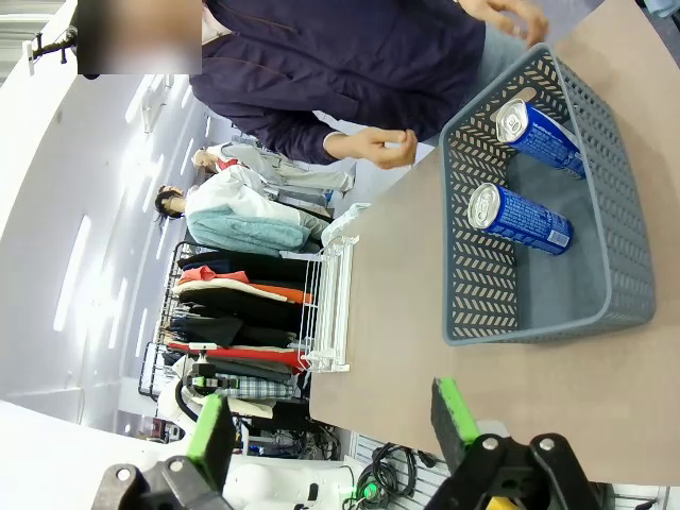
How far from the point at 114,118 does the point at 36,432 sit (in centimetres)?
285.4

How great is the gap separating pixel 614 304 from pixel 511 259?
0.26 m

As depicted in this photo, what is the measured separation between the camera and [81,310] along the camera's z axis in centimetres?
291.9

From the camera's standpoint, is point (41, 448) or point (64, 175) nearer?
point (41, 448)

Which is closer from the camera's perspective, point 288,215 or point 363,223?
point 363,223

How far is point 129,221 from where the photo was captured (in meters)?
3.62

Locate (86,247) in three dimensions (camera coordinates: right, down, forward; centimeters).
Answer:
(-226.6, -13.8, 291.1)

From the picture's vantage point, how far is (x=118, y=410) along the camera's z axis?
371.6 cm

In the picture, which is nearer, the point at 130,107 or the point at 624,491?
the point at 624,491

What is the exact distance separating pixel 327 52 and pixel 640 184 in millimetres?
532

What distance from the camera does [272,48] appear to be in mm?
607

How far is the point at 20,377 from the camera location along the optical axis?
6.835 ft

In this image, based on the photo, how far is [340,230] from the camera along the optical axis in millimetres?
1297

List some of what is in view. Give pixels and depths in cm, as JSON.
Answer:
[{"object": "basket", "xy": [478, 265], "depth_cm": 48.0}, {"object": "blue can", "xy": [521, 216], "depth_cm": 38.7}, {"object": "dispenser", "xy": [328, 307], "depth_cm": 118.3}]

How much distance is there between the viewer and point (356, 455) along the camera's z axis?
99.5 cm

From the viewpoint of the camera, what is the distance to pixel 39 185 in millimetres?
2126

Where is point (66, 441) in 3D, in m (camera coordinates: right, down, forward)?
(-1.087, 0.709, 1.127)

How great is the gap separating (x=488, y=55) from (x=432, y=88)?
5.41 inches
